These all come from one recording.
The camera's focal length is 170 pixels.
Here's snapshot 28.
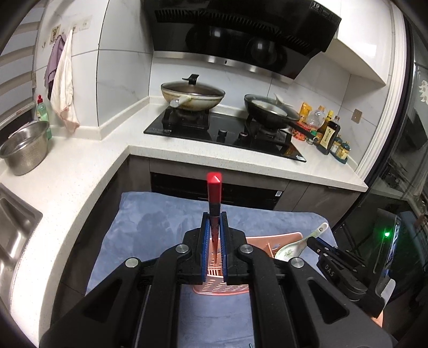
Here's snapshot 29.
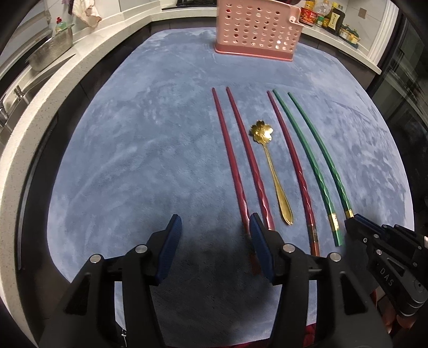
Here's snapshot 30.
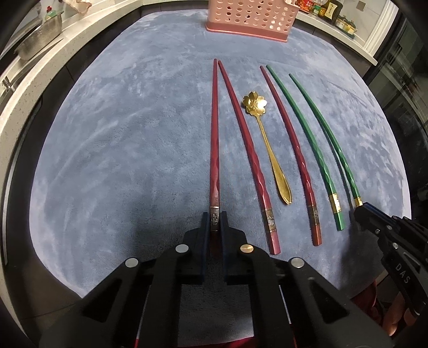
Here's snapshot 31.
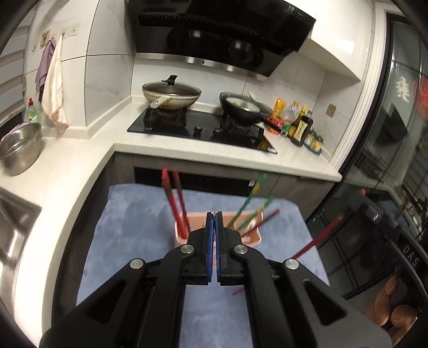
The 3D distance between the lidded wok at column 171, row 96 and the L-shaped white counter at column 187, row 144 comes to 25 centimetres.
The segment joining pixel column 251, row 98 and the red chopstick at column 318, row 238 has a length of 81 centimetres.
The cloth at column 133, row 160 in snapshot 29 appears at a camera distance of 17 centimetres.
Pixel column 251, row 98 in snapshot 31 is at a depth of 81 centimetres.
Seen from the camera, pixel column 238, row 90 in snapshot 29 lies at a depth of 23 centimetres.
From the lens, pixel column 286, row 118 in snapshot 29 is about 21 centimetres away.
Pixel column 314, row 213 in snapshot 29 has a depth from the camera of 15 centimetres.
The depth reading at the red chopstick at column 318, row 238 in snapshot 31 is 16 centimetres.
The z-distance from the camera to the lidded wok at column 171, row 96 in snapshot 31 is 68 centimetres.
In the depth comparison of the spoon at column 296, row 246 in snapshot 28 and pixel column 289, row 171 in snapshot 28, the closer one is the spoon at column 296, row 246 in snapshot 28.
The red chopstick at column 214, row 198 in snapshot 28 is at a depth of 10 centimetres.
